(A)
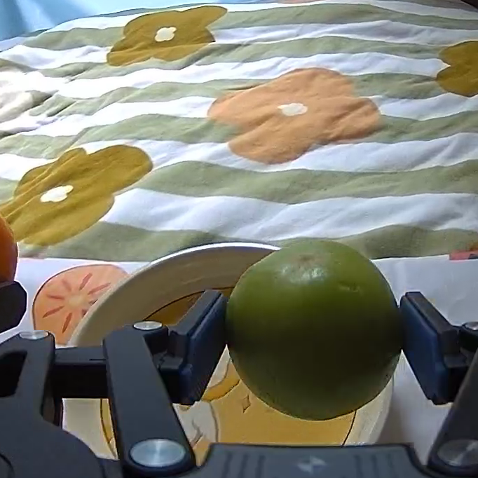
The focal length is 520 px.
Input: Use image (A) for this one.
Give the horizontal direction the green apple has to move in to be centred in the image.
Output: left
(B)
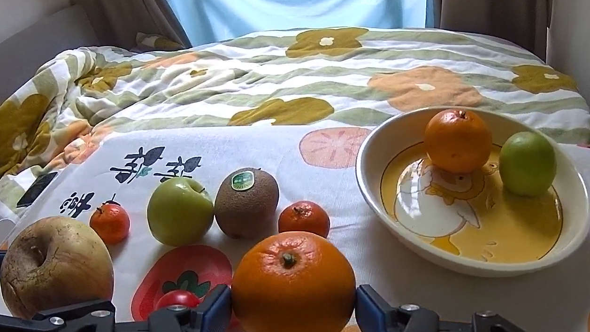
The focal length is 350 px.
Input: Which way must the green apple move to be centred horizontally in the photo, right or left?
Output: right
